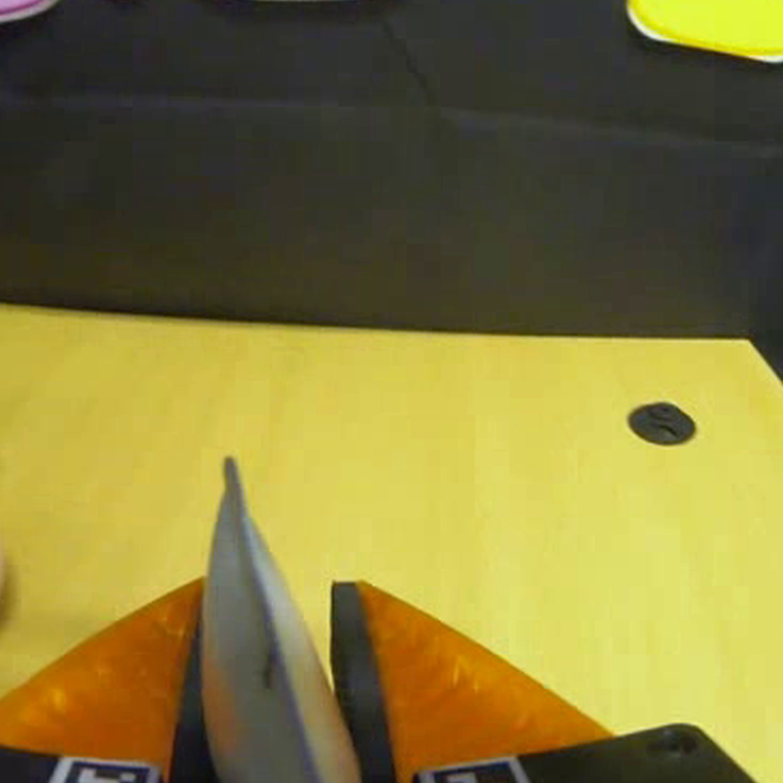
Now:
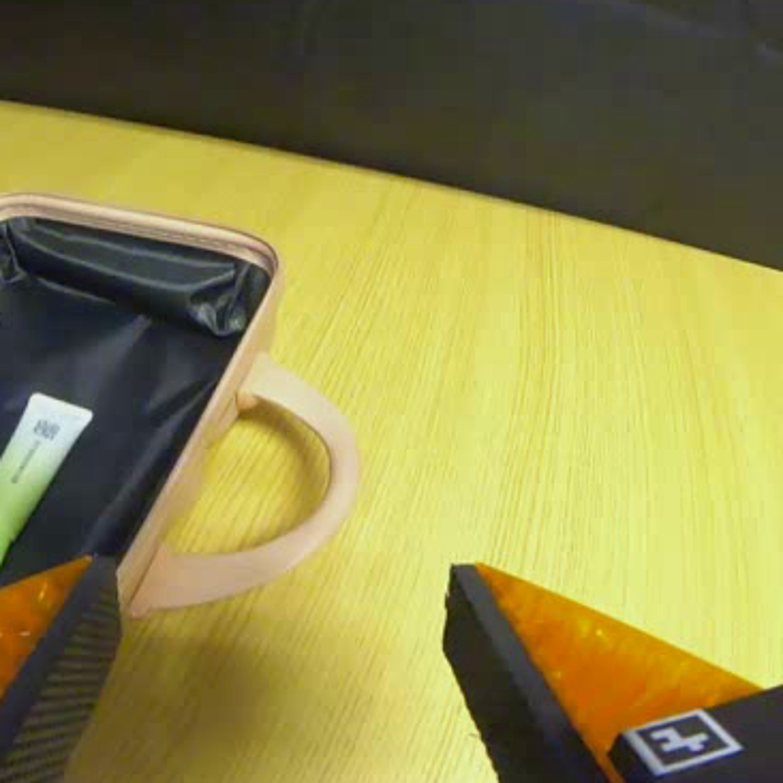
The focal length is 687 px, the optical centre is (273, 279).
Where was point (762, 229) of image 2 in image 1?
[539, 295]
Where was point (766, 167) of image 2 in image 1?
[514, 230]
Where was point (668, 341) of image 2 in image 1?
[417, 436]
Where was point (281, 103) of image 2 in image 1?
[31, 263]
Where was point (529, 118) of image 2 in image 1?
[245, 237]
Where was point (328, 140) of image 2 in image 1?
[81, 290]
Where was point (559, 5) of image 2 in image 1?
[229, 121]
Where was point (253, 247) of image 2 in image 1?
out of view
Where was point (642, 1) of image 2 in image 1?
[307, 95]
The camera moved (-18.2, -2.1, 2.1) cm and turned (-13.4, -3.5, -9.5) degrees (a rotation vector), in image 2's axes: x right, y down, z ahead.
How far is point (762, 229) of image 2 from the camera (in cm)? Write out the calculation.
In image 1: (539, 295)
Lens distortion: too large to triangulate
Estimated depth ≈ 51.7 cm
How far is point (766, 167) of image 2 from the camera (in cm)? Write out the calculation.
In image 1: (514, 230)
Lens distortion: too large to triangulate
Estimated depth ≈ 47.2 cm
